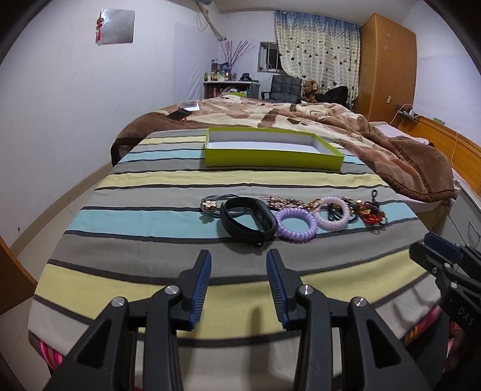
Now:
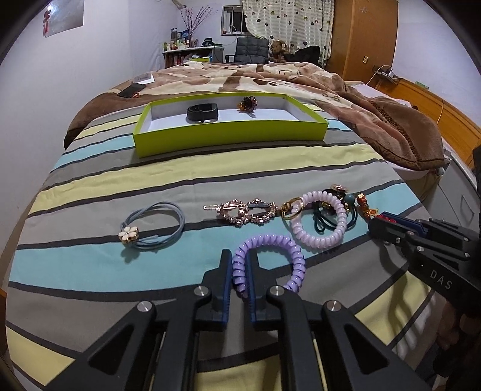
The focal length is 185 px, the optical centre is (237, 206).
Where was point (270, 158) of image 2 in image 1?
[300, 178]
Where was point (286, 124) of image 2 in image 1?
[311, 155]
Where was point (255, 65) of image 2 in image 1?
[289, 104]
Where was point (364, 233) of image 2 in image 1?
[364, 227]
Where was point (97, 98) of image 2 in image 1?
[147, 115]
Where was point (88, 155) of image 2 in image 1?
[158, 157]
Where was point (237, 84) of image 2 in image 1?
[273, 122]
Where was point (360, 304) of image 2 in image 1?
[359, 263]
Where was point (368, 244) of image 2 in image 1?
[366, 233]
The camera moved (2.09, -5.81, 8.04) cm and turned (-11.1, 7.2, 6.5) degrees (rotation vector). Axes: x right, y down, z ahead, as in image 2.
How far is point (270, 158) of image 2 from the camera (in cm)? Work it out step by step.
In image 1: (300, 178)
Lens distortion: small
With the camera's turn undone = (300, 178) rotated by (11.1, -7.2, -6.5) degrees = (272, 135)
Shift in y = 135 − 158 = -23 px
Pixels from centre = 135 − 206 = -71 px
Depth = (focal length × move down − pixels from centre × move ahead) / shift = (185 × (-5.81) − (-71) × 8.04) / (-23) = (-1074.85 − (-570.84)) / (-23) = -504.01 / (-23) = 21.9 cm
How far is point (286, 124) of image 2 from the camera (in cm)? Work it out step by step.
In image 1: (311, 155)
Lens distortion: too large to triangulate
Estimated depth ≈ 22.6 cm
